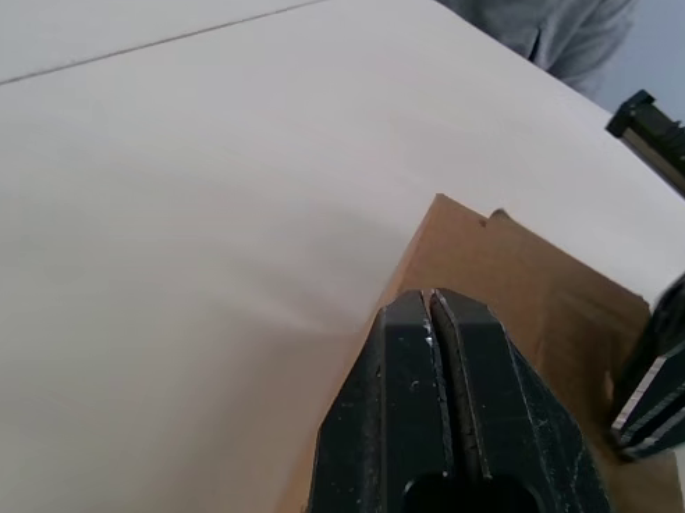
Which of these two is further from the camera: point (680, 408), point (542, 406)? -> point (680, 408)
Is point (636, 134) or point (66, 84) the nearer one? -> point (636, 134)
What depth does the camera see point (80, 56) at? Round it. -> 24 centimeters
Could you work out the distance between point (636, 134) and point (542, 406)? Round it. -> 12 centimeters
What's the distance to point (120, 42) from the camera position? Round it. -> 26 centimeters
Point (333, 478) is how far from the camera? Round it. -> 6 centimeters
